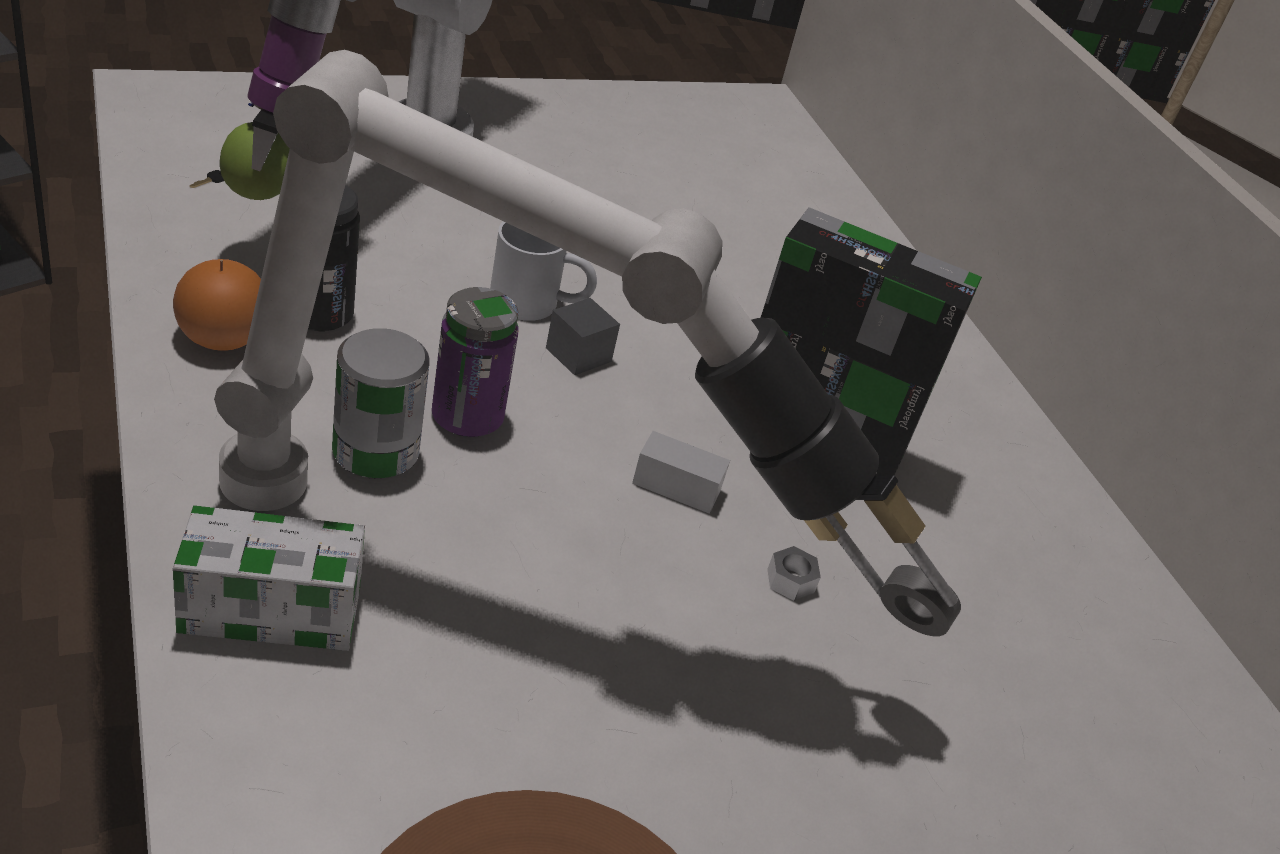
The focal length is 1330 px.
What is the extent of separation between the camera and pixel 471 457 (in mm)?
1164

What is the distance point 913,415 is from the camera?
1.181 metres

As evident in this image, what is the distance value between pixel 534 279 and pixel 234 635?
482 millimetres

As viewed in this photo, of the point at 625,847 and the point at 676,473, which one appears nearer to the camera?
the point at 625,847

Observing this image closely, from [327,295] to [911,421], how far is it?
0.544 metres

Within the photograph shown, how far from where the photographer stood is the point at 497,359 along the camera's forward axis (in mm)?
1125

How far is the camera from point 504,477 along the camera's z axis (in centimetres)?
115.3

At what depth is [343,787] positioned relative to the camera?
2.947ft

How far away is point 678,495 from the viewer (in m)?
1.168

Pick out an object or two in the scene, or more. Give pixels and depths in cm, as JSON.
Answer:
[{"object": "box", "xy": [268, 578], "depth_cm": 92.9}, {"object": "key", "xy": [210, 177], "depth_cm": 140.3}]

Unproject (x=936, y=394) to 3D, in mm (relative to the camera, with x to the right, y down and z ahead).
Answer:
(306, -34, 1367)

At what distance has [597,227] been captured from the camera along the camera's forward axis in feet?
2.749

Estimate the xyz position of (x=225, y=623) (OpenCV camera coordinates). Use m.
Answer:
(-0.300, 0.142, 0.959)

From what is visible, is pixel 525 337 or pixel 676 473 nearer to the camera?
pixel 676 473

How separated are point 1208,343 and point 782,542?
1.355 feet

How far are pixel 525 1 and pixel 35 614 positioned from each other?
235.3 cm

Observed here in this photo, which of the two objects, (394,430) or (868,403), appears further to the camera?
(868,403)

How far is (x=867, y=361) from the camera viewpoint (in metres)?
1.170
